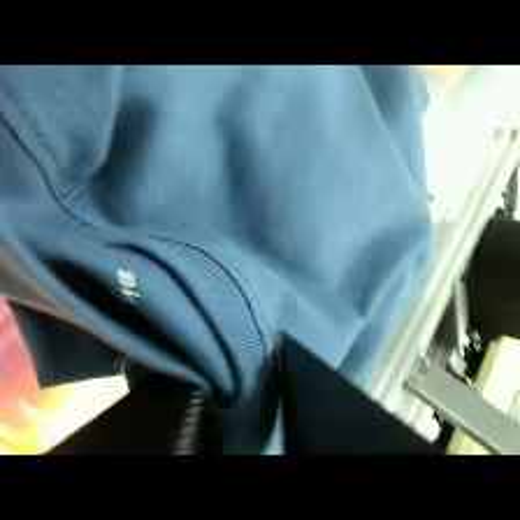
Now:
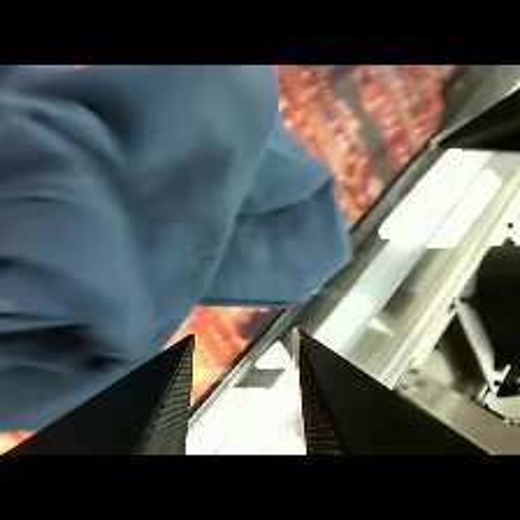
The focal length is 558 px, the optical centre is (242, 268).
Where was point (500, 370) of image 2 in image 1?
[469, 335]
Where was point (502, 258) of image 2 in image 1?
[498, 234]
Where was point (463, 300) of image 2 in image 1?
[459, 279]
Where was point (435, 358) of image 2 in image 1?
[431, 339]
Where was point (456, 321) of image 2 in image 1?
[449, 298]
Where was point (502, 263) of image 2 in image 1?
[498, 239]
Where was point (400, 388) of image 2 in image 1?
[410, 382]
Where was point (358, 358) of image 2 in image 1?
[375, 356]
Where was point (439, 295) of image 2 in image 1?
[440, 274]
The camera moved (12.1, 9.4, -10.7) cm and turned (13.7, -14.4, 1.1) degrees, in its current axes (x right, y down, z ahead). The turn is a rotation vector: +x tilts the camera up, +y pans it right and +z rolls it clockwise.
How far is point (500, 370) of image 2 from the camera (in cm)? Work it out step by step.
In image 1: (469, 335)
Lens distortion: small
With the camera's turn undone = (469, 335) rotated by (-13.7, 14.4, -1.1) degrees = (682, 494)
Disparity in x = 682 - 500 = 182 px
Pixels from centre = 682 - 242 = 440 px
Depth = (focal length * move right - pixels from centre * move ahead) / disparity = (558 * 12.1 - 440 * (-10.7)) / 182 = (6751.8 - (-4708)) / 182 = 11459.8 / 182 = 63.0 cm
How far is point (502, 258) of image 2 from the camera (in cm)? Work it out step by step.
In image 1: (498, 234)
Lens distortion: small
With the camera's turn undone = (498, 234) rotated by (-13.7, 14.4, -1.1) degrees = (701, 368)
Disparity in x = 701 - 502 = 199 px
Pixels from centre = 701 - 242 = 459 px
Depth = (focal length * move right - pixels from centre * move ahead) / disparity = (558 * 12.1 - 459 * (-10.7)) / 199 = (6751.8 - (-4911.3)) / 199 = 11663.1 / 199 = 58.6 cm
